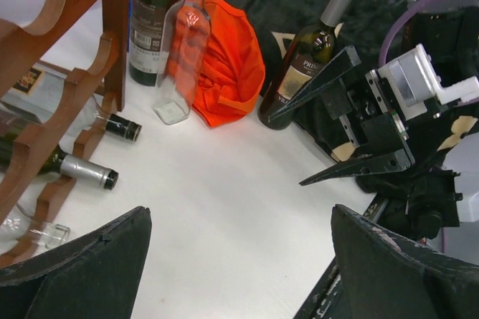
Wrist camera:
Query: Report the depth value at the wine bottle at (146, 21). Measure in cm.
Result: ~48.4 cm
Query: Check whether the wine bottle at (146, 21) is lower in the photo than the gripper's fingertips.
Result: No
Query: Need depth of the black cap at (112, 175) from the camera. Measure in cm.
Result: ~41.6 cm
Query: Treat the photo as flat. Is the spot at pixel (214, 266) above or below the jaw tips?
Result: Below
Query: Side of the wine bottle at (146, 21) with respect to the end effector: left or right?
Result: Left
